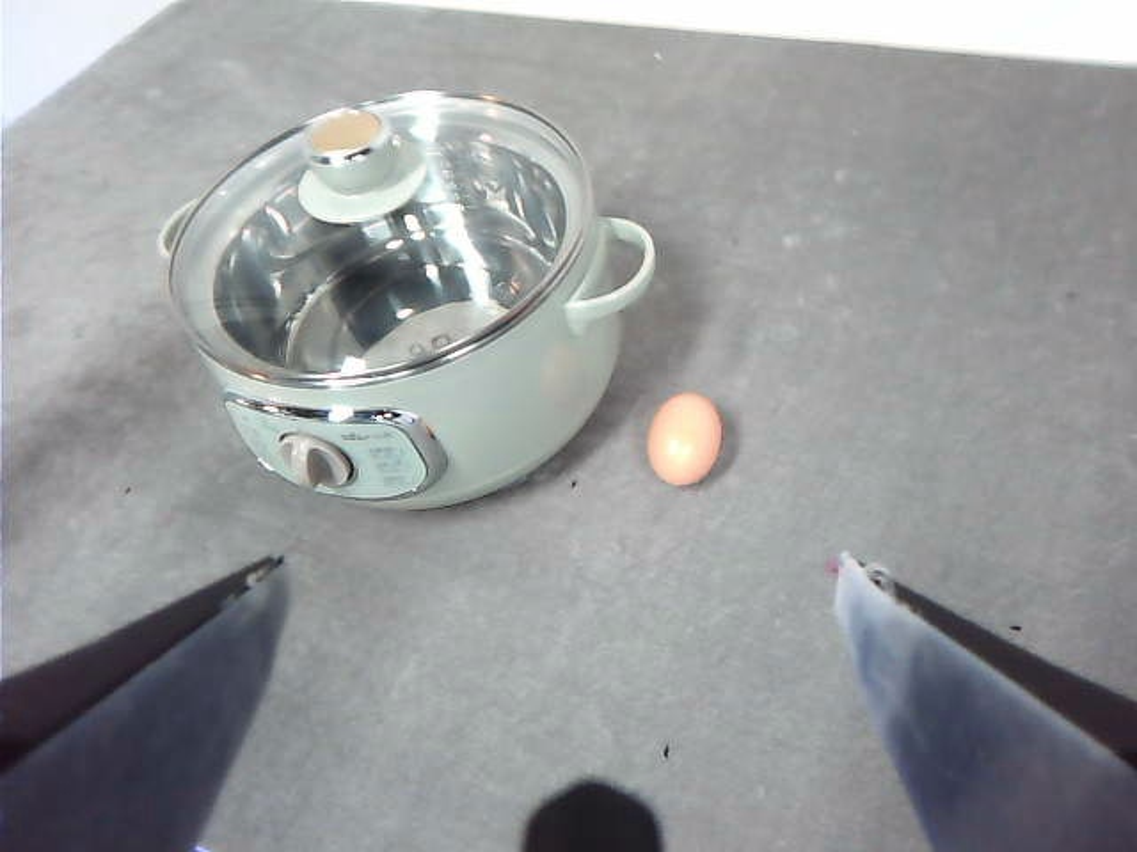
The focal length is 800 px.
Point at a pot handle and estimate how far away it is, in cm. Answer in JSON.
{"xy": [581, 311], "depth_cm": 41.1}
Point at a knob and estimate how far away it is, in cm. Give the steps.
Pixel: (317, 462)
Edges: (283, 460), (349, 460)
Size in pixels = 349 - 283 = 66 px
True size: about 3.3 cm
Distance = focal length * true size / size in pixels = 800 * 3.3 / 66 = 40.0 cm
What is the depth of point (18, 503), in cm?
53.6
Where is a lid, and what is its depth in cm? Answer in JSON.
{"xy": [384, 238], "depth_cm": 51.1}
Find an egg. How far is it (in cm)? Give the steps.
Pixel: (684, 435)
Edges: (684, 393), (684, 485)
Size in pixels = 485 - 393 = 92 px
True size: about 5.5 cm
Distance = focal length * true size / size in pixels = 800 * 5.5 / 92 = 47.8 cm
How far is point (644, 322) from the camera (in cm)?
55.6
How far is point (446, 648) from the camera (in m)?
0.436
